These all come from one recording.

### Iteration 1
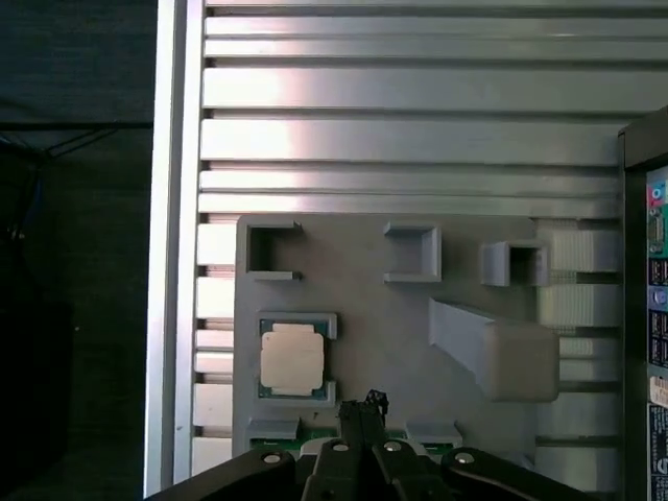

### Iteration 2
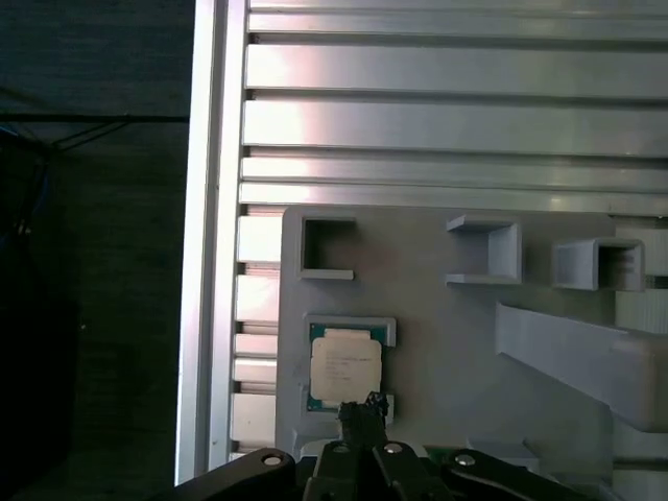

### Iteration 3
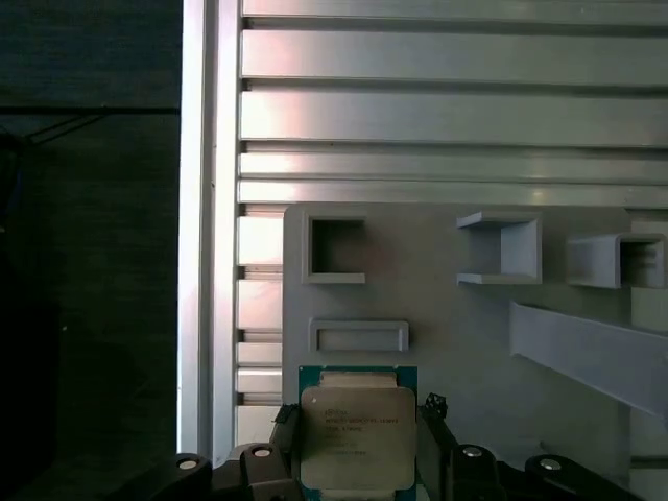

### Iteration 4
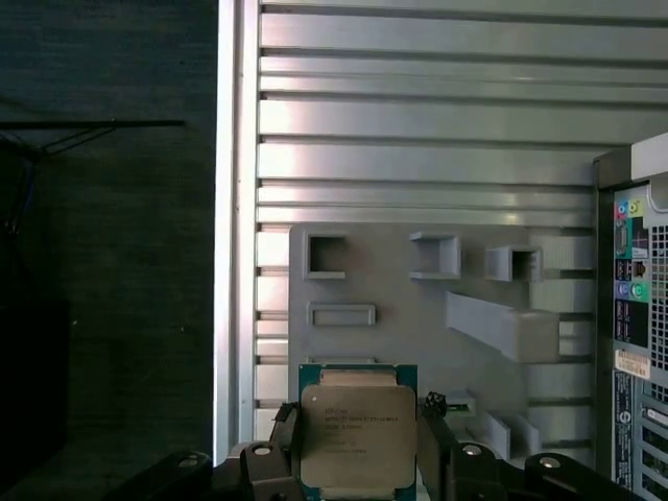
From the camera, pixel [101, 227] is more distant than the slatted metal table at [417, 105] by 820 millimeters.
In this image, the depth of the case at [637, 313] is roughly 339 millimeters.
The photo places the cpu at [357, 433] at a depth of 154 millimeters.
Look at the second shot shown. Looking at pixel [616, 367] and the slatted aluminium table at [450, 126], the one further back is the slatted aluminium table at [450, 126].
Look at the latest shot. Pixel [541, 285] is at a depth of 381 millimeters.
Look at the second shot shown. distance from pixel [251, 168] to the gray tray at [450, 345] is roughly 177 millimeters
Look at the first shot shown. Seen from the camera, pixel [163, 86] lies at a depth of 314 millimeters.
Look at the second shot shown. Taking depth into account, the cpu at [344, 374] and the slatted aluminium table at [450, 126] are 176 millimeters apart.
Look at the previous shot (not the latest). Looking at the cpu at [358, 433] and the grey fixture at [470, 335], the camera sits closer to the cpu.
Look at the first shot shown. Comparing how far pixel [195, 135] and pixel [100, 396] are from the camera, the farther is pixel [100, 396].
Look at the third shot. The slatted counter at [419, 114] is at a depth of 262 millimeters.
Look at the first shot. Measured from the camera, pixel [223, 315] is 309 millimeters away.
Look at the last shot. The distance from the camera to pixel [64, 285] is 1192 millimeters.
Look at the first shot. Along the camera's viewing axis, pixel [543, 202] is 303 millimeters out.
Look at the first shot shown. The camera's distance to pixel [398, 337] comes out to 298 millimeters.
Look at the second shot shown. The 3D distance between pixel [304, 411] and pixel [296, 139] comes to 178 millimeters.
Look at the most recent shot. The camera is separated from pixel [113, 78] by 1209 millimeters.
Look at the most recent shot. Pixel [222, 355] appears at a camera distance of 370 millimeters.
